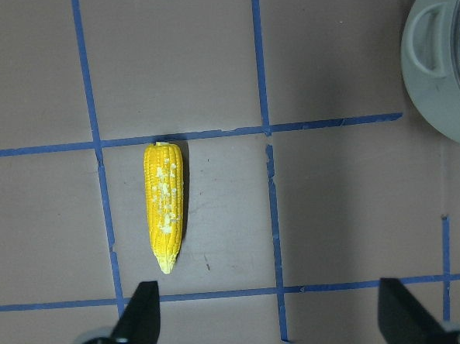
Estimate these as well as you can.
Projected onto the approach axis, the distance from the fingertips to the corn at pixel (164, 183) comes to 0.301 metres.
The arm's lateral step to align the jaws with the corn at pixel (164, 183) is 0.109 metres left.
